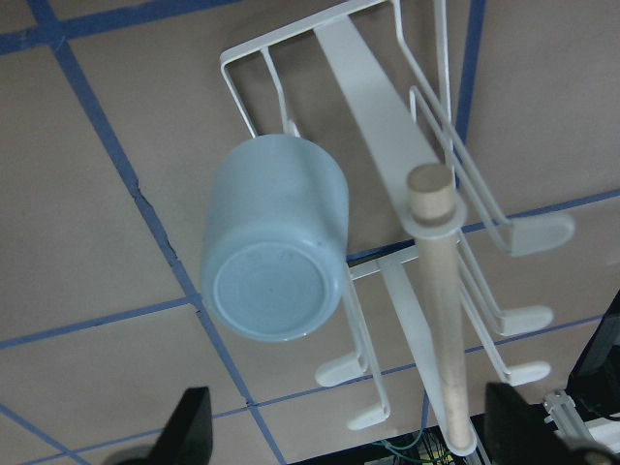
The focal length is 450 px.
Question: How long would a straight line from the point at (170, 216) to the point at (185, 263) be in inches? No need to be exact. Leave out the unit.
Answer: 2

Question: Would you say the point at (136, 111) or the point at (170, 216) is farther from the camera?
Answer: point at (170, 216)

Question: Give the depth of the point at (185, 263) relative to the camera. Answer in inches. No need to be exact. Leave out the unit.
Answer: 15

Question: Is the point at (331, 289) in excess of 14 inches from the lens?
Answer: no

